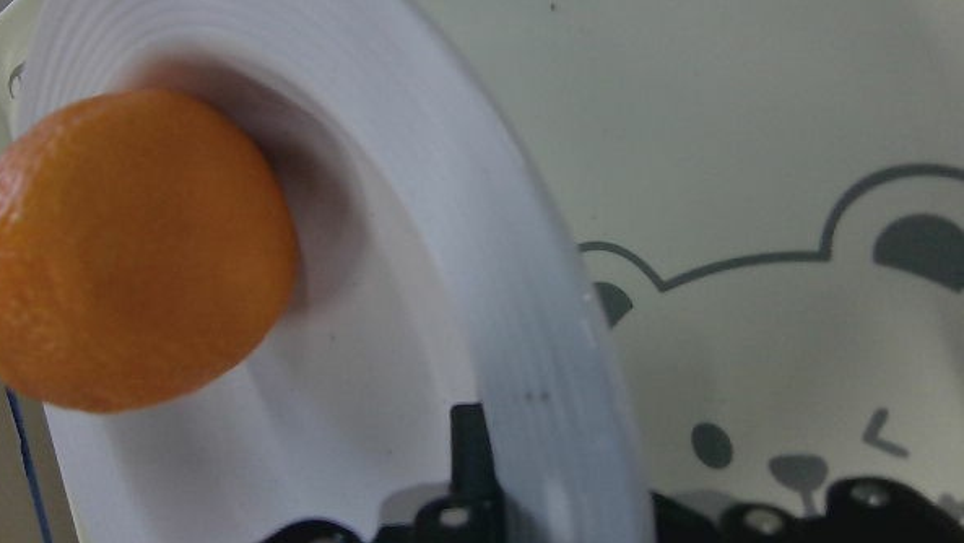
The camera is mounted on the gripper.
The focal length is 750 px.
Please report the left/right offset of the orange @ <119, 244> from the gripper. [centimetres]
Left 8.1cm
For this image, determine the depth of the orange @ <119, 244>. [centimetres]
15.7cm
